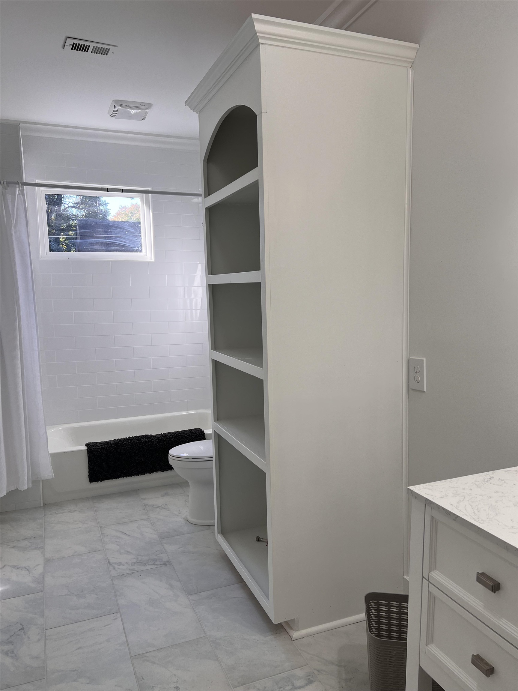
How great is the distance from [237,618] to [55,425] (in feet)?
7.98

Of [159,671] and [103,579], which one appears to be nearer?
[159,671]

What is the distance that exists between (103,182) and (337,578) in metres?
3.35

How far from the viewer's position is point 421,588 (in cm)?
127

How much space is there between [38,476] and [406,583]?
7.68 ft

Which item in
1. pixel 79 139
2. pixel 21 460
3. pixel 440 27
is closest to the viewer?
pixel 440 27

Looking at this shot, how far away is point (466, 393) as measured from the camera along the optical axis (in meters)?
1.78

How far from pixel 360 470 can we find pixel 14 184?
2.68m

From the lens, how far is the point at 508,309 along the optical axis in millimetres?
1595

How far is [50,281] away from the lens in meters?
3.99

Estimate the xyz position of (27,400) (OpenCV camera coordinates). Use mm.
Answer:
(-1461, 347, 3281)

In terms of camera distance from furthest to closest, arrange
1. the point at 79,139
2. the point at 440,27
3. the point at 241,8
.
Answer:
the point at 79,139
the point at 241,8
the point at 440,27

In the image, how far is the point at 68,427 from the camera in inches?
157

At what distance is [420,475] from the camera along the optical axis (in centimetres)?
204

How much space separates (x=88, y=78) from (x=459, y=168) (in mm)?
2229

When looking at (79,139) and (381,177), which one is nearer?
(381,177)

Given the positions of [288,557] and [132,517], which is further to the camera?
[132,517]

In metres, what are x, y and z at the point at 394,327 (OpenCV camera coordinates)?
(0.53, -0.07, 2.03)

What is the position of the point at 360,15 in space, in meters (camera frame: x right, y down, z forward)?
(0.42, -1.37, 2.17)

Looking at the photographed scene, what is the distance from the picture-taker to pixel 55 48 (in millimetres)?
2590

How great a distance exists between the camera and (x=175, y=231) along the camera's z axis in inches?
173

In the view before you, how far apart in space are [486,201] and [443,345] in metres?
0.51

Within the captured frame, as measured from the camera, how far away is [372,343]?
6.56 feet
